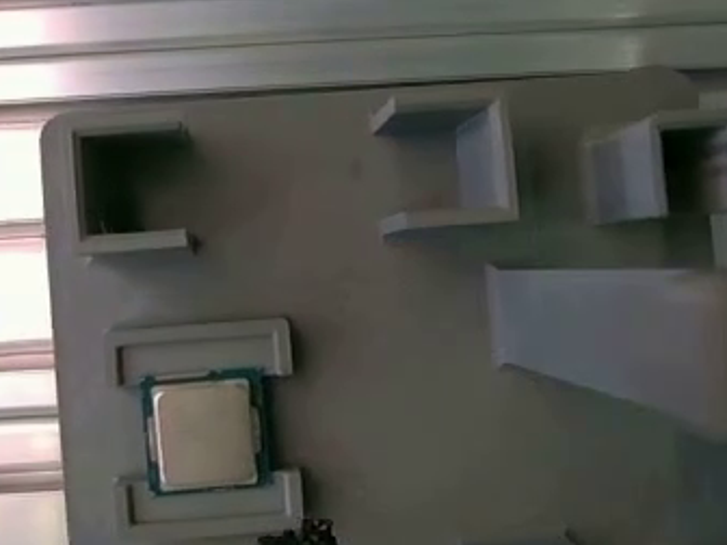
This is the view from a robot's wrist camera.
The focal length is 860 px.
From this vantage point, how far off is the grey fixture tray near (x=423, y=334)? Measure in cm.
It's about 28.4 cm away.
The point at (x=267, y=81) from the cpu near (x=202, y=431), distance? Measure in cm.
It's about 11.6 cm.
What's the depth to the cpu near (x=202, y=431)? Measure in cm.
25.9 cm, roughly.
What's the length of the vector from the grey fixture tray near (x=423, y=334) to the point at (x=596, y=42)? Measure in cm.
About 11.6 cm apart.
Estimate the real-world distance between the point at (x=522, y=76) and the point at (x=381, y=176). Measure in cm.
Looks like 6.1 cm.
Compute the depth of the point at (x=522, y=76) in camera coordinates. Measure in cm.
Maybe 29.6 cm.
Can you tell how far the point at (x=282, y=489) is from the camera? Measure in cm.
26.7 cm.
distance camera the point at (x=381, y=176)
Measure in cm.
The camera is 28.1 cm from the point at (x=381, y=176).
